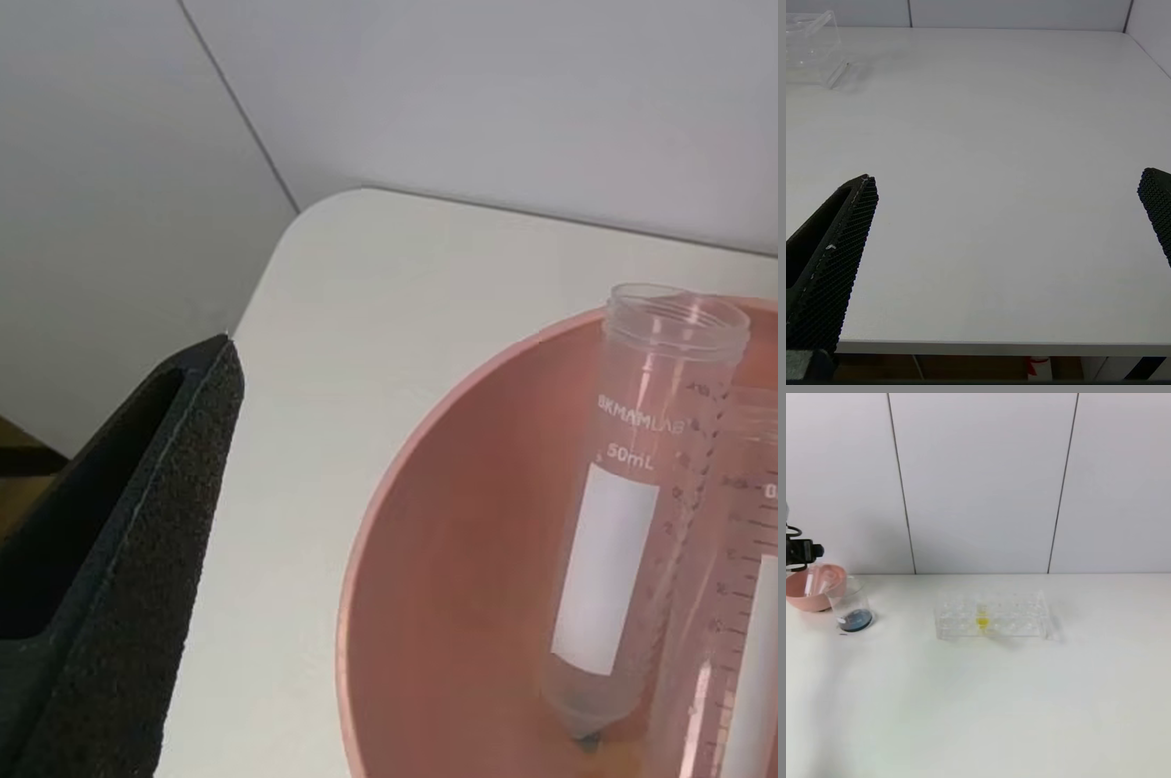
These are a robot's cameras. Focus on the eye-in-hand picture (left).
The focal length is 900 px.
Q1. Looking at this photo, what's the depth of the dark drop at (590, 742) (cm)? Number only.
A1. 22.8

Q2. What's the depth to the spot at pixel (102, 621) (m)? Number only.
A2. 0.083

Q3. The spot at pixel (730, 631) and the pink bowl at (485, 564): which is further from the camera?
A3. pink bowl at (485, 564)

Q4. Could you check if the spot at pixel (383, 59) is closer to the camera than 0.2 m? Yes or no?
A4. no

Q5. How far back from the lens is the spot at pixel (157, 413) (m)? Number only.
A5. 0.106

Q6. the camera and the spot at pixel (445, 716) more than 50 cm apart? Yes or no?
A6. no

